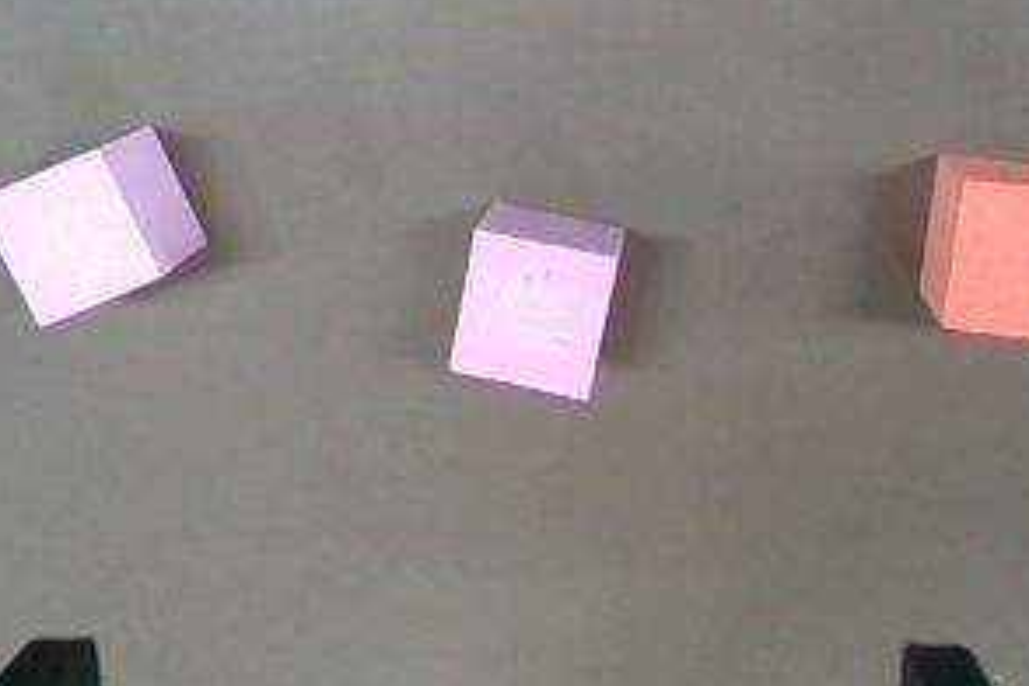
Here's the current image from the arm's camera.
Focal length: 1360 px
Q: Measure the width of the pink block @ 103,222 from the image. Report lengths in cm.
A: 7.9
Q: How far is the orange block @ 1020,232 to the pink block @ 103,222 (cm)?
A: 37.2
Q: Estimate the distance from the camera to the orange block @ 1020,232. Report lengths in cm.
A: 53.4
